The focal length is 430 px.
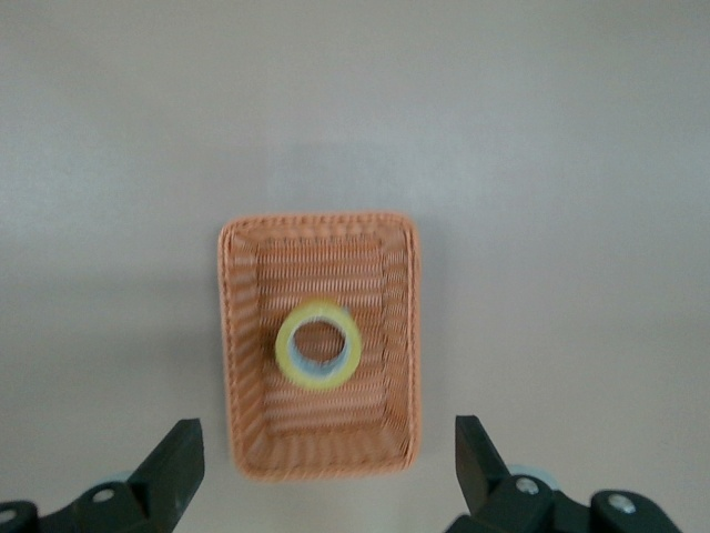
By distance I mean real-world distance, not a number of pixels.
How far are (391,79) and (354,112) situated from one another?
6.3 centimetres

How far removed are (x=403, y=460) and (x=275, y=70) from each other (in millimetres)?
526

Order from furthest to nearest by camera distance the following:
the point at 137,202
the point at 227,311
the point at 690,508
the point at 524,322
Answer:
1. the point at 690,508
2. the point at 524,322
3. the point at 137,202
4. the point at 227,311

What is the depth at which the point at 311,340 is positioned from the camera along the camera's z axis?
582 millimetres

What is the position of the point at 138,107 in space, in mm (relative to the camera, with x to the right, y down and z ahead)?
(-278, -203, 538)

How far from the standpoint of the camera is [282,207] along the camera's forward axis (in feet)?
1.847

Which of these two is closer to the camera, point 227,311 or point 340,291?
point 227,311

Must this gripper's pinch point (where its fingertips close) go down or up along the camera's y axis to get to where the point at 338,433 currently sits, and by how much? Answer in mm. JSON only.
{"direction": "down", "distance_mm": 170}

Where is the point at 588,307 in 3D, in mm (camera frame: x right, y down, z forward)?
(325, 55, 601)

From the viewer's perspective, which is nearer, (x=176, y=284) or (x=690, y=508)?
(x=176, y=284)

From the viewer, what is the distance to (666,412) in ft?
2.057

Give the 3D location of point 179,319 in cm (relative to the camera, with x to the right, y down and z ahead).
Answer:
(-23.9, 6.8, 57.2)

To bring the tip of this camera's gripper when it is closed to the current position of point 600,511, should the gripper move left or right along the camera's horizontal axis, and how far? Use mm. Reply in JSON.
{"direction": "right", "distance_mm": 64}

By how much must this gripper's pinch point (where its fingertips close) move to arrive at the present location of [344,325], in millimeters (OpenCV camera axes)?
(-6, 14, 388)

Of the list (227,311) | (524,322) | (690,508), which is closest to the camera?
(227,311)

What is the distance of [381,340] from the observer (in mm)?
586

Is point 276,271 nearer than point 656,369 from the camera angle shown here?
Yes

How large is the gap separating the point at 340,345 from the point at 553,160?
380 millimetres

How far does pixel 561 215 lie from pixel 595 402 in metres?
0.277

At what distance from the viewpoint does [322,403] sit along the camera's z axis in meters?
0.594

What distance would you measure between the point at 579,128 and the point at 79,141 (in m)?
0.651

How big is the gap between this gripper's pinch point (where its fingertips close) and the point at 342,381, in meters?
0.405

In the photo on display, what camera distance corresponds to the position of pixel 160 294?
0.567 metres

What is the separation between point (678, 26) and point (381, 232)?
0.477 metres

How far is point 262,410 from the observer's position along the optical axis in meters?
0.584

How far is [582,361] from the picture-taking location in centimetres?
61.0

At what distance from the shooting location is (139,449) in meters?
0.585
